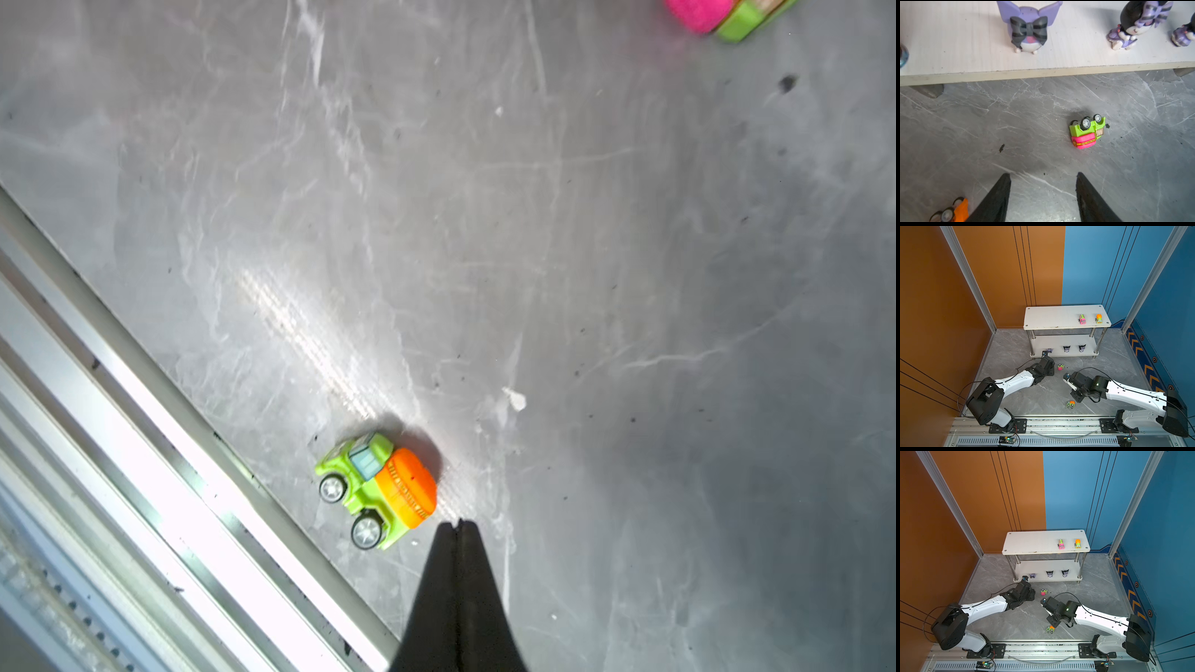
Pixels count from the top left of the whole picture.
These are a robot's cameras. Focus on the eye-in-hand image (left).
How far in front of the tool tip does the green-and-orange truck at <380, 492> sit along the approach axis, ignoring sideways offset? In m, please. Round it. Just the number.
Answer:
0.05
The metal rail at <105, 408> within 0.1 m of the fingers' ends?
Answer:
no
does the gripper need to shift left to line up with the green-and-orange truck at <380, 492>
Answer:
yes
